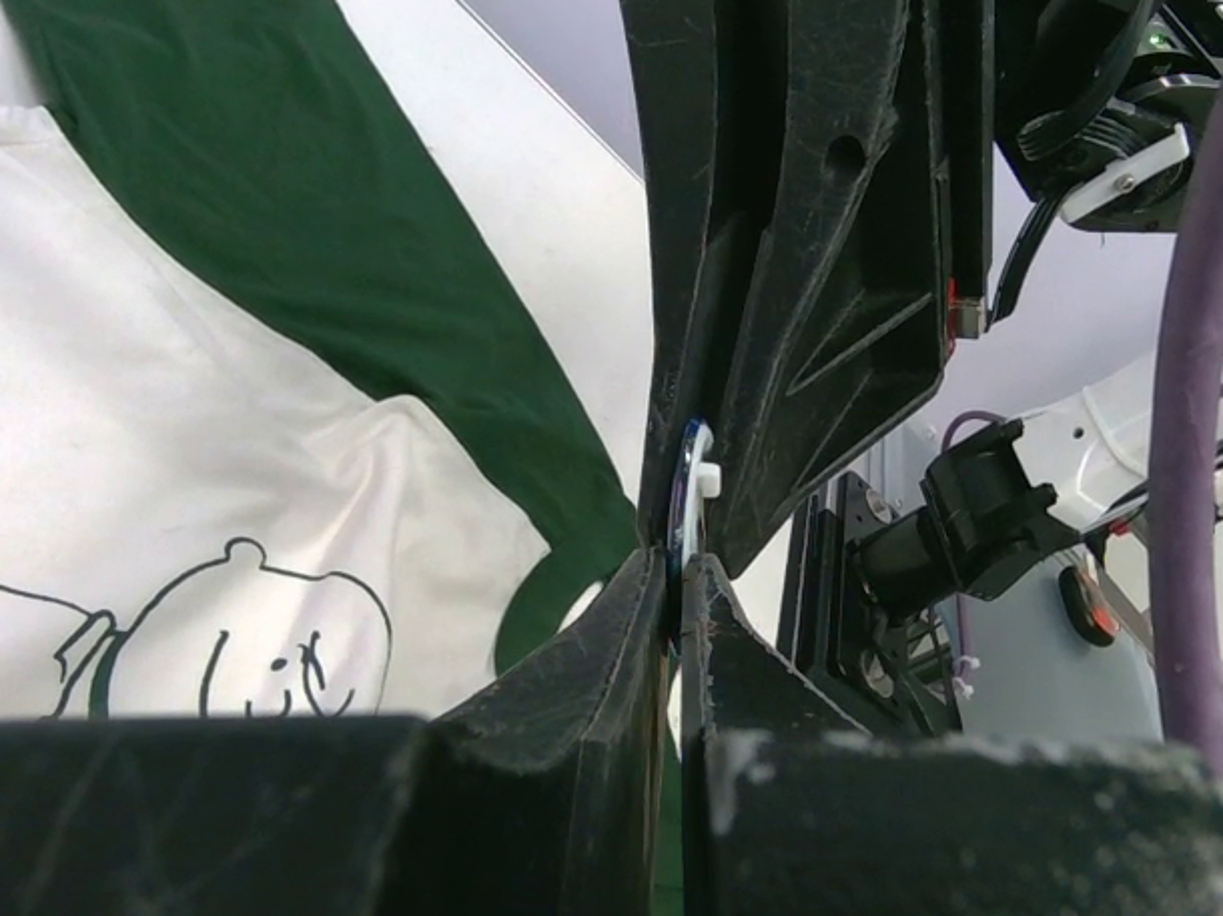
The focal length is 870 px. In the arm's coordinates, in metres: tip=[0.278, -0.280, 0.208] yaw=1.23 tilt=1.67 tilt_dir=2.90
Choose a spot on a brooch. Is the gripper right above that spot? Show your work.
Brooch: pixel (682, 508)
Going straight down, the gripper lands at: (224, 884)
Error right in the image ≈ -0.003 m
Error up in the image ≈ 0.011 m
Image right, in the arm's axes = (cos(yaw), sin(yaw)) = (cos(1.23), sin(1.23)) = (0.334, 0.942)
Image up, in the arm's axes = (-sin(yaw), cos(yaw)) = (-0.942, 0.334)
Move = error right × image right + error up × image up = -0.003 × (0.334, 0.942) + 0.011 × (-0.942, 0.334) = (-0.011, 0.001) m
New position = tip + move = (0.278, -0.280) + (-0.011, 0.001) = (0.267, -0.279) m
Distance to move = √((-0.011)² + 0.001²) = 0.011 m
Lined up (within 0.02 m)? 0.011 < 0.02, so yes
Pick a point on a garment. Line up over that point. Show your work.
Garment: pixel (105, 421)
Going straight down, the gripper lands at: (224, 884)
Error right in the image ≈ -0.096 m
Error up in the image ≈ 0.123 m
Image right, in the arm's axes = (cos(yaw), sin(yaw)) = (cos(1.23), sin(1.23)) = (0.334, 0.942)
Image up, in the arm's axes = (-sin(yaw), cos(yaw)) = (-0.942, 0.334)
Move = error right × image right + error up × image up = -0.096 × (0.334, 0.942) + 0.123 × (-0.942, 0.334) = (-0.148, -0.049) m
New position = tip + move = (0.278, -0.280) + (-0.148, -0.049) = (0.130, -0.329) m
Distance to move = √((-0.148)² + (-0.049)²) = 0.156 m
Lined up to begin with (within 0.02 m)? 0.156 ≥ 0.02, so no
